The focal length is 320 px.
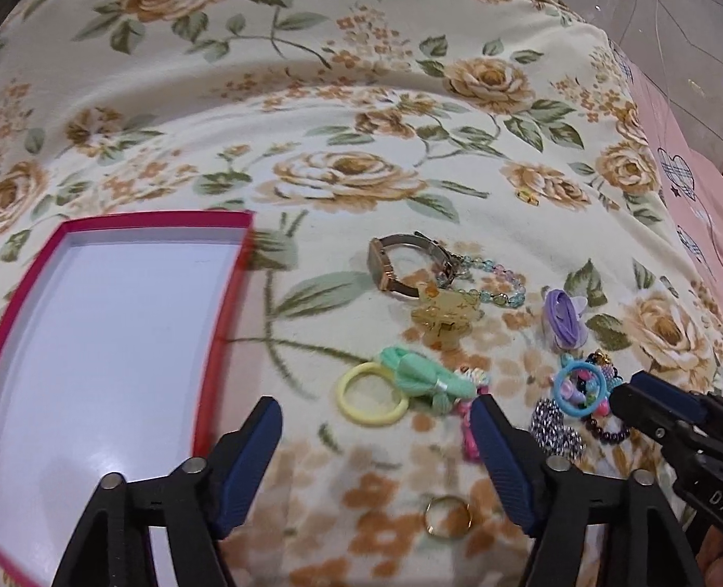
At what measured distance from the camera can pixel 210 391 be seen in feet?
0.487

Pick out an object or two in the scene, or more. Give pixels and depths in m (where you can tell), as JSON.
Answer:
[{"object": "floor", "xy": [684, 23]}, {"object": "box", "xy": [112, 335], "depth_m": 0.172}]

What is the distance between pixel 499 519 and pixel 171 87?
1.934 feet

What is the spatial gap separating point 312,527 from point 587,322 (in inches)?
9.76

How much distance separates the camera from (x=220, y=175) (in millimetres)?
298

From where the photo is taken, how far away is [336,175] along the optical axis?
11.99 inches

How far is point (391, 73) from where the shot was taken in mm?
444

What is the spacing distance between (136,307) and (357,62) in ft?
1.541

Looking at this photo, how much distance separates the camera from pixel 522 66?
457mm

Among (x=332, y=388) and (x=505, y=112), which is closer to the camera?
(x=332, y=388)

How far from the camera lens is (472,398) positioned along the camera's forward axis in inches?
6.27

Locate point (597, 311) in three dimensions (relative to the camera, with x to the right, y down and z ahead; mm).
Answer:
(206, 12, 226)

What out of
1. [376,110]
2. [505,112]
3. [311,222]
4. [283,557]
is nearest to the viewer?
[283,557]

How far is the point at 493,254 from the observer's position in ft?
0.842

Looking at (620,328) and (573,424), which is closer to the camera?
(573,424)

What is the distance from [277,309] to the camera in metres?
0.206

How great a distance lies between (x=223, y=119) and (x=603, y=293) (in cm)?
50.7

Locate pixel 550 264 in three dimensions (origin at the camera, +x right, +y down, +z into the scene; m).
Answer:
(0.173, -0.029, 0.258)
